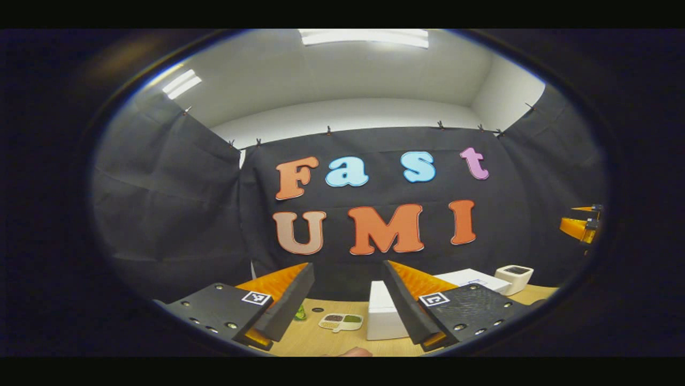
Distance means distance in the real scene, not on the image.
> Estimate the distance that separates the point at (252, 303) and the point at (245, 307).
Around 0.5 centimeters.
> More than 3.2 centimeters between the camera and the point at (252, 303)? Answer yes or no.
Yes.
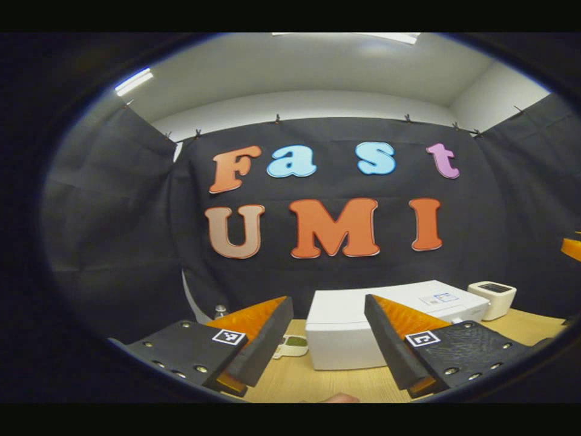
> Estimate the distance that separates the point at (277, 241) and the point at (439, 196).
Around 67.0 centimeters.
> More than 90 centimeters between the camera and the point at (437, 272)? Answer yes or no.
No.
